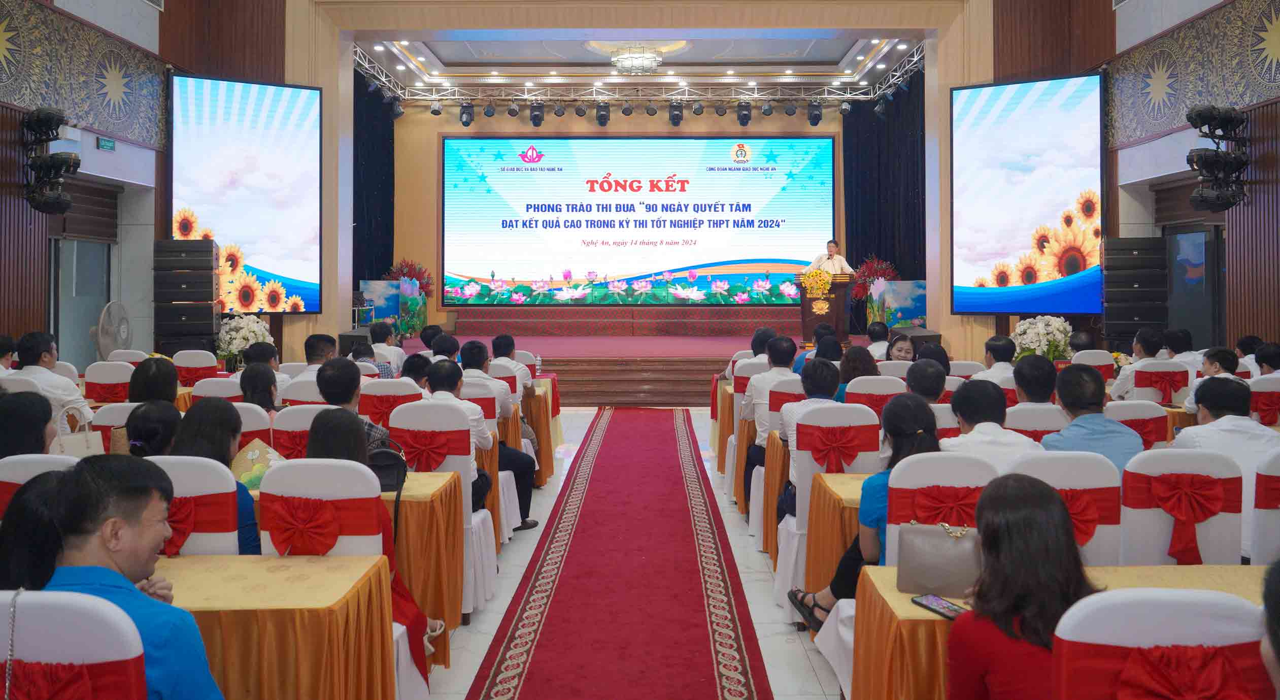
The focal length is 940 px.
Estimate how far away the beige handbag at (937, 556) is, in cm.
212.7
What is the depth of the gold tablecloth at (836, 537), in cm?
317.8
